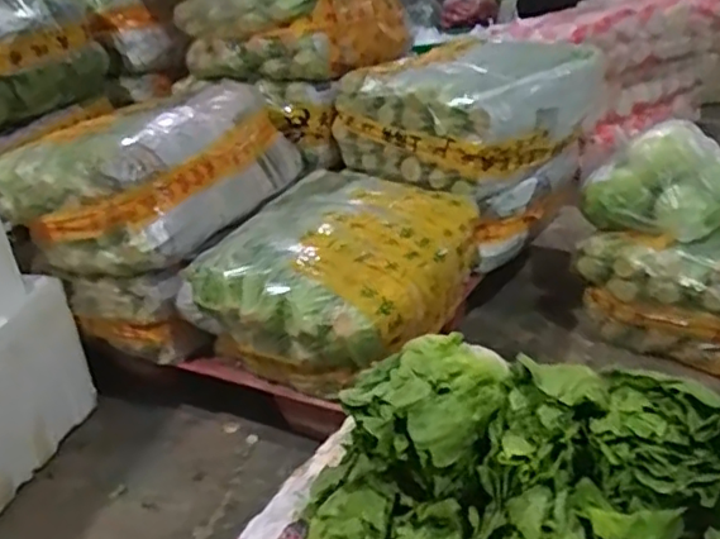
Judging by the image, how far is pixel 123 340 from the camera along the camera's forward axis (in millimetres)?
1352

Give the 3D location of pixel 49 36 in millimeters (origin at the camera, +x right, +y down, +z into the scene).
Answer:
(-720, -542, 1617)

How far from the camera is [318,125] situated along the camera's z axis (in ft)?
5.326

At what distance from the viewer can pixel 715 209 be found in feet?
4.633

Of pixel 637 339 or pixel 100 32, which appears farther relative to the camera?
pixel 100 32

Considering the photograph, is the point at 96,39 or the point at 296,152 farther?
the point at 96,39

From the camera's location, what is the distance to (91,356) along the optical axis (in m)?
1.429

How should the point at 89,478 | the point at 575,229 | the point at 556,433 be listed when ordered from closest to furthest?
the point at 556,433 → the point at 89,478 → the point at 575,229

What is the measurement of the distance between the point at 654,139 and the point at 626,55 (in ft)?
2.834

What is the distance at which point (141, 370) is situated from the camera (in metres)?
1.399

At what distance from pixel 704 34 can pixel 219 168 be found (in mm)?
1837

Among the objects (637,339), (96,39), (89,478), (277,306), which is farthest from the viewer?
(96,39)

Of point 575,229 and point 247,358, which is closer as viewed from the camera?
point 247,358

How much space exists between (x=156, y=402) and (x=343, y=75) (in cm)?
83.3

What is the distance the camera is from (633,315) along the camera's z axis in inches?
56.52

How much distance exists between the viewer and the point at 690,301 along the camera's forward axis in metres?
1.346

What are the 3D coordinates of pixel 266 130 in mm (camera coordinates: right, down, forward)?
(-198, -292, 1485)

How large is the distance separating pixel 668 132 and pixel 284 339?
2.992ft

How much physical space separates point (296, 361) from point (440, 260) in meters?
0.300

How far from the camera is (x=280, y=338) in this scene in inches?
45.31

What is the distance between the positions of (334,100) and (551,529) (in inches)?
47.79

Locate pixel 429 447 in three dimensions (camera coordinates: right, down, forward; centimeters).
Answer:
(5.6, 14.3, 57.1)

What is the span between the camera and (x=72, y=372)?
136.3 centimetres
